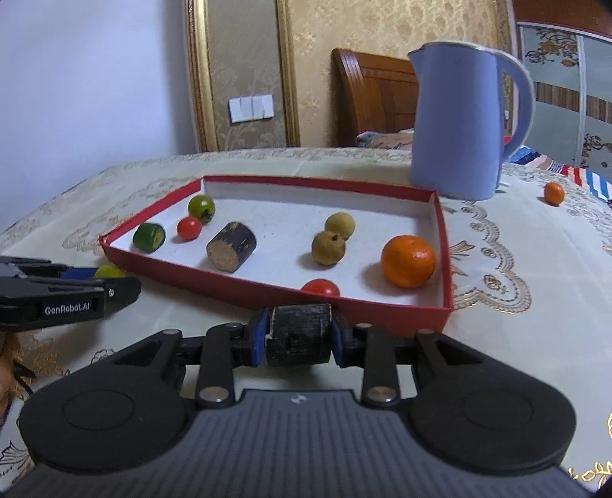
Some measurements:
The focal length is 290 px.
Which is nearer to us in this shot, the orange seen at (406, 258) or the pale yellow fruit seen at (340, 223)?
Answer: The orange.
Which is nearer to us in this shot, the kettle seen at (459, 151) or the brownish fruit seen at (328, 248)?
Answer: The brownish fruit.
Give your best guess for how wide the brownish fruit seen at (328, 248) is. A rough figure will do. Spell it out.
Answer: One inch.
